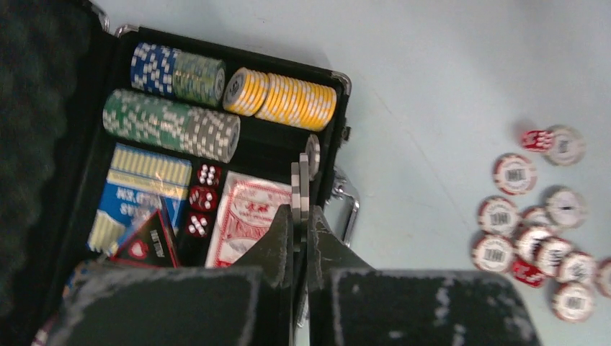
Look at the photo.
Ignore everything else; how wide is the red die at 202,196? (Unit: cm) 2.4 cm
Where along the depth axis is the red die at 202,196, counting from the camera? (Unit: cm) 26.2 cm
